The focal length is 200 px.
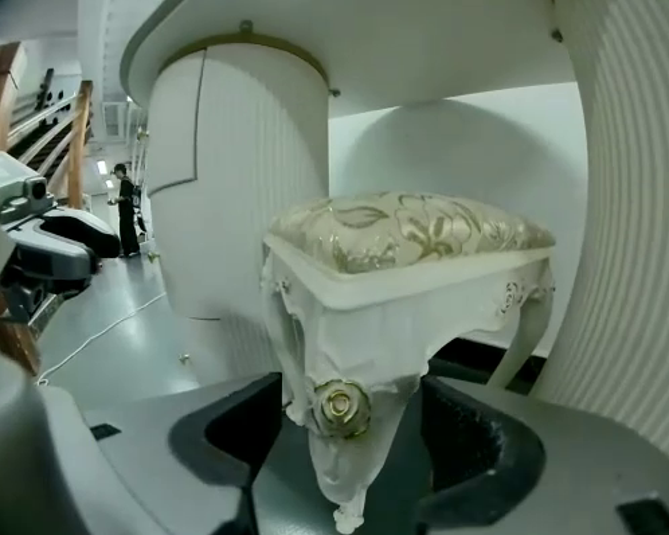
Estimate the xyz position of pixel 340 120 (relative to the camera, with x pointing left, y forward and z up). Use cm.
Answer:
(-1.2, 60.3, 49.5)

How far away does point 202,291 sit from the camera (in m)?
0.303

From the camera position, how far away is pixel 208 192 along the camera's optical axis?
0.867 feet

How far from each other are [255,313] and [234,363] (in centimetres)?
11.8

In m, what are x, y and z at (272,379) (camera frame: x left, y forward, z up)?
(0.027, 0.078, -0.047)

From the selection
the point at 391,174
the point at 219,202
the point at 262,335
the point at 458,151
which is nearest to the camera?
the point at 219,202

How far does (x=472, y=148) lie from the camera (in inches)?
15.34

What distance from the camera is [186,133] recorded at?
0.234 m

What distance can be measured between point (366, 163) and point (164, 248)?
1.848ft

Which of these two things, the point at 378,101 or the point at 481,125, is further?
the point at 378,101

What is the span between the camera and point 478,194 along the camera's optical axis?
407mm

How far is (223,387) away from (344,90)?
0.580 meters

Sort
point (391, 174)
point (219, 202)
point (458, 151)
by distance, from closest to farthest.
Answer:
point (219, 202) < point (458, 151) < point (391, 174)

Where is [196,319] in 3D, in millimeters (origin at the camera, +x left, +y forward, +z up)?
(244, 320, -89)

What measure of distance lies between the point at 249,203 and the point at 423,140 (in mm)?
468

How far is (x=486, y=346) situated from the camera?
0.472 metres

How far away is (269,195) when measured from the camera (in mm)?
301

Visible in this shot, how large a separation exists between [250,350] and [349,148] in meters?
0.633

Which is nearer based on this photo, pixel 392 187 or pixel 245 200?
pixel 245 200

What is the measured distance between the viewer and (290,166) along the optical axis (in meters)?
0.312

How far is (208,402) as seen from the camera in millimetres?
53

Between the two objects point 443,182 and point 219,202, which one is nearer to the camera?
point 219,202

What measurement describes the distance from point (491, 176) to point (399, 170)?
0.801 ft
